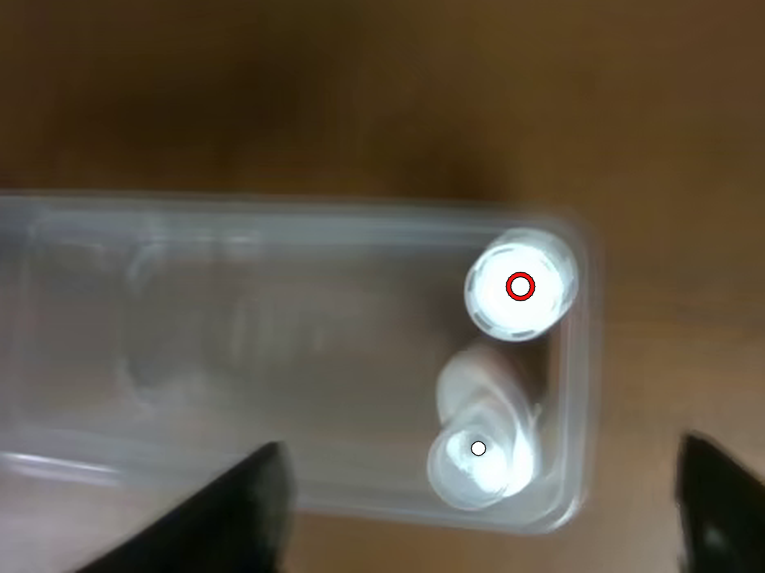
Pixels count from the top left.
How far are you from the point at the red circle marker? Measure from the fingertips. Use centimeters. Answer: 10.5 cm.
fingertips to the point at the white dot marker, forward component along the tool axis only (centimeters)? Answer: 8.7 cm.
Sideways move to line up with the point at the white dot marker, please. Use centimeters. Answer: Right by 0.5 cm.
